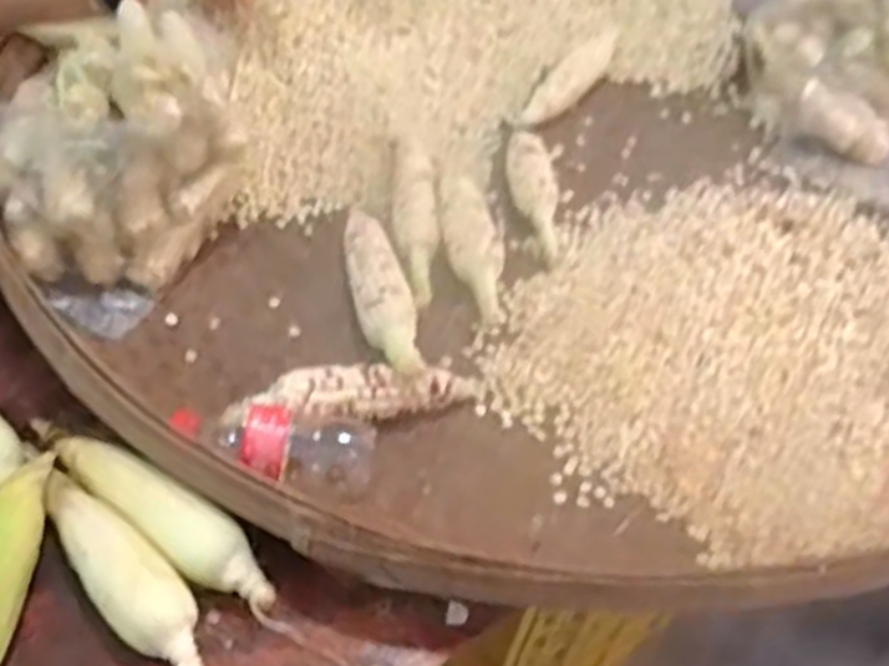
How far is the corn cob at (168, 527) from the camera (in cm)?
75.9
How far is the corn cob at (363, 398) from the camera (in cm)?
81.8
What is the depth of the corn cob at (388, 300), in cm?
89.2
